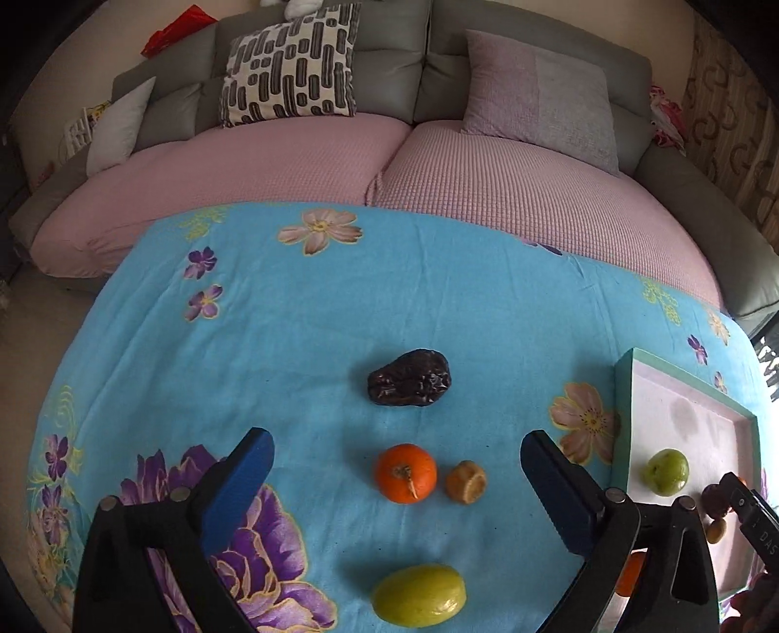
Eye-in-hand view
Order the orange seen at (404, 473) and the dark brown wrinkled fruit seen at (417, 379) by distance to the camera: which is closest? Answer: The orange.
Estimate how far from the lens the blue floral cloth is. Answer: About 9.1 inches.
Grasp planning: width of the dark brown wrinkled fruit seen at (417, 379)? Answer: About 1.4 inches.
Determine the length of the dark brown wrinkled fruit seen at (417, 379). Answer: About 2.2 inches.
